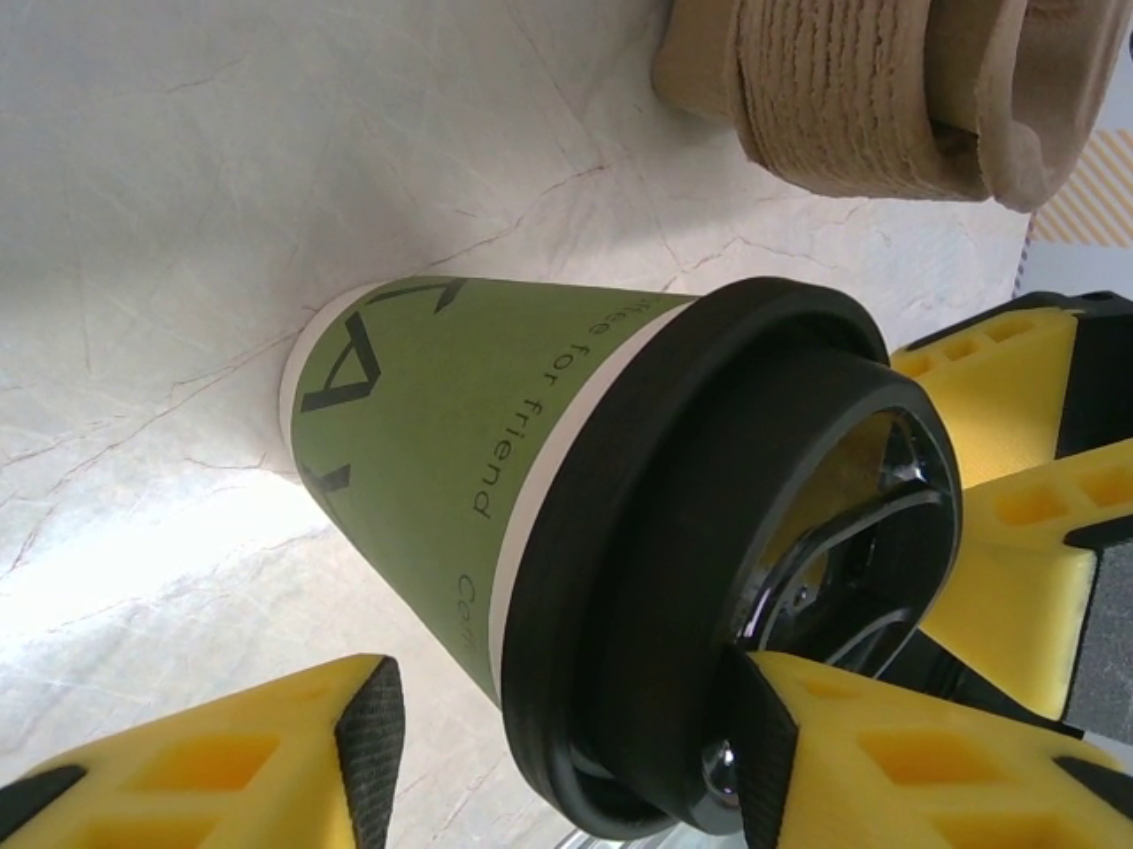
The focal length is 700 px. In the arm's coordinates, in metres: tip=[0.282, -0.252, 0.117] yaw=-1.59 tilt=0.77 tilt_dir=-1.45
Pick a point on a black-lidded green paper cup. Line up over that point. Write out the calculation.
Black-lidded green paper cup: at (505, 441)
Spot straight below the gripper: (562, 689)
Gap right in the image ≈ 0.001 m
Gap up in the image ≈ 0.033 m
Image right, in the arm's axes = (cos(yaw), sin(yaw)) = (cos(-1.59), sin(-1.59)) = (-0.019, -1.000)
Image up, in the arm's axes = (-sin(yaw), cos(yaw)) = (1.000, -0.019)
Move = gap right * image right + gap up * image up = 0.001 * (-0.019, -1.000) + 0.033 * (1.000, -0.019) = (0.033, -0.002) m
Goal = tip + move = (0.282, -0.252) + (0.033, -0.002) = (0.315, -0.254) m
Length of the move = sqrt(0.033^2 + (-0.002)^2) = 0.033 m
Lined up already (within 0.02 m)? 0.033 >= 0.02, so no
